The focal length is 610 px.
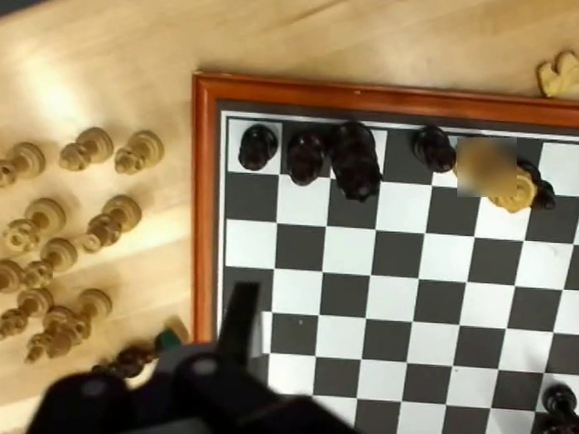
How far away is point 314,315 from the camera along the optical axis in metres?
0.505

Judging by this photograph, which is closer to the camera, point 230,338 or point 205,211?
point 230,338

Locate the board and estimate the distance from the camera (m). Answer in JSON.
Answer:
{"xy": [398, 253], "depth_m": 0.485}

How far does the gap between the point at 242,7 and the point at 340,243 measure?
19.3 centimetres

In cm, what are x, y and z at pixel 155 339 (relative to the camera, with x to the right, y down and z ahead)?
(-11.9, 10.9, 54.2)

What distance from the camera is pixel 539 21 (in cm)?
44.6

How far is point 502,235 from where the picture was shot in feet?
1.560

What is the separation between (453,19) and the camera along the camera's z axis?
0.449 metres

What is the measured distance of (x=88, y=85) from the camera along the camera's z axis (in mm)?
479

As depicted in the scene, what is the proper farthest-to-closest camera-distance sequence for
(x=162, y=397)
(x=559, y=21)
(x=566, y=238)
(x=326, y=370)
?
1. (x=326, y=370)
2. (x=566, y=238)
3. (x=559, y=21)
4. (x=162, y=397)

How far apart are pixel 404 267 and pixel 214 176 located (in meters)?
0.168

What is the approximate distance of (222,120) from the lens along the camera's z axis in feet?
1.513

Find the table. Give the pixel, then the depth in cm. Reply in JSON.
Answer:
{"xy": [252, 32], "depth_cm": 45.9}

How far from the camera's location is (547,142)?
45.4cm

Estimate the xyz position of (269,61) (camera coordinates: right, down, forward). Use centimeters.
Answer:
(-1.5, -11.7, 46.4)

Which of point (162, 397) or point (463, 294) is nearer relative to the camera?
point (162, 397)

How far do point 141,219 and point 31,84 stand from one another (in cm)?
13.2

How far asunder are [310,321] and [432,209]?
0.138m

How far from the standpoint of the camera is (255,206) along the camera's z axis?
0.479 metres
